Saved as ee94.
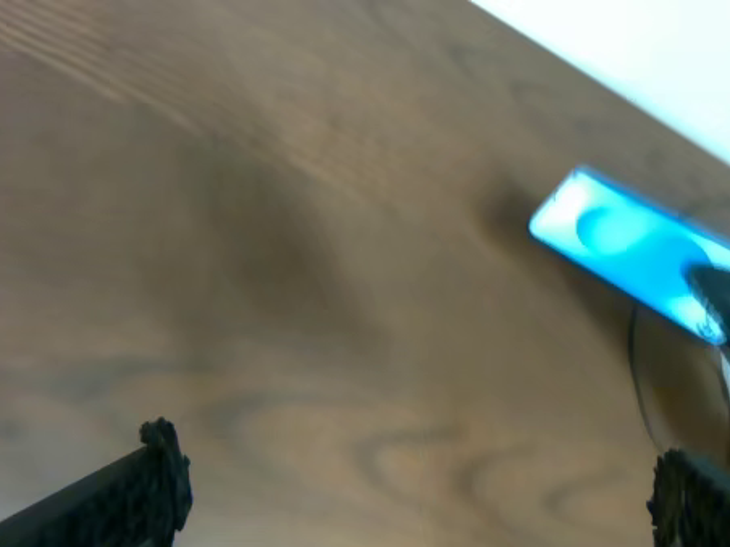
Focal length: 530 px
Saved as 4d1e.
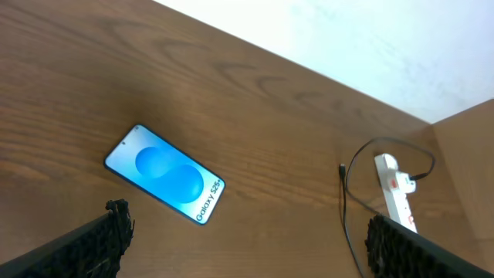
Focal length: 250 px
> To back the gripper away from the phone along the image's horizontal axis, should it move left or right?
Right.
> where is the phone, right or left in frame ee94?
Right.
